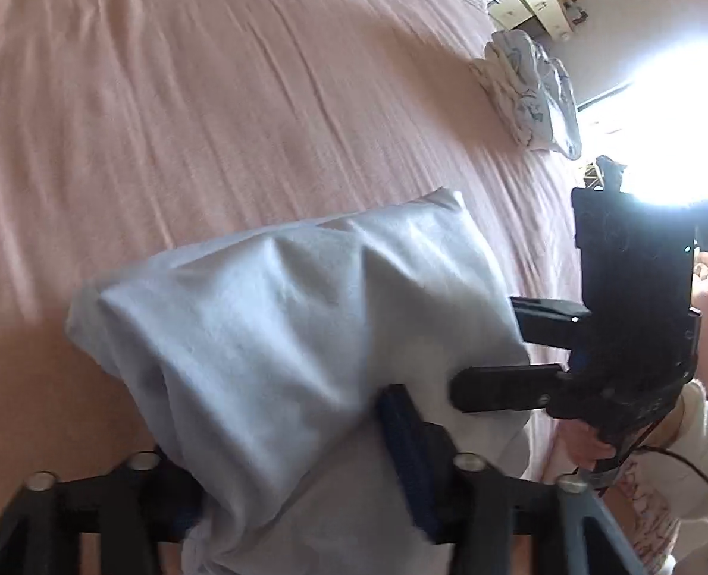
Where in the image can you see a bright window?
[697, 127]

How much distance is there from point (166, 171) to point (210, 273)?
70 mm

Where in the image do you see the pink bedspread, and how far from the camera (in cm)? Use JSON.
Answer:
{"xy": [132, 97], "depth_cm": 11.8}

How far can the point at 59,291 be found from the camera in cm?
8.9

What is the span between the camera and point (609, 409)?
0.13 m

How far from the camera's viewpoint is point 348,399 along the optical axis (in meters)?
0.10

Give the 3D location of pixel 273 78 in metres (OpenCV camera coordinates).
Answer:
(-0.040, -0.113, 0.171)

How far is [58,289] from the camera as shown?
8.9 cm

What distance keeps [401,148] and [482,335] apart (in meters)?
0.14

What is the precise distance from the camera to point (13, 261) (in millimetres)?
79

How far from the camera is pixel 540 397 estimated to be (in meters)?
0.14

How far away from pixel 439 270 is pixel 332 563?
0.10 m

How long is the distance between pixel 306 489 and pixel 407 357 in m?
0.05

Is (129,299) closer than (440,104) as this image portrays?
Yes

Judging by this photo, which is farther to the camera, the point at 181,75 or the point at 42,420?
the point at 181,75

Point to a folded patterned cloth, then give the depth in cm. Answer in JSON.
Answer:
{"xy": [531, 91], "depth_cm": 33.2}

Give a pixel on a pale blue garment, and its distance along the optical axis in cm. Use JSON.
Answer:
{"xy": [287, 341], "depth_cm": 8.9}

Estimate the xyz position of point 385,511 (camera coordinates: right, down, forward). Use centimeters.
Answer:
(1.1, 6.8, 9.7)

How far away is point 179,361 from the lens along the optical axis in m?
0.07

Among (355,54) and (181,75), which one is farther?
(355,54)

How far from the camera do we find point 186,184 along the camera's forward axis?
127 millimetres
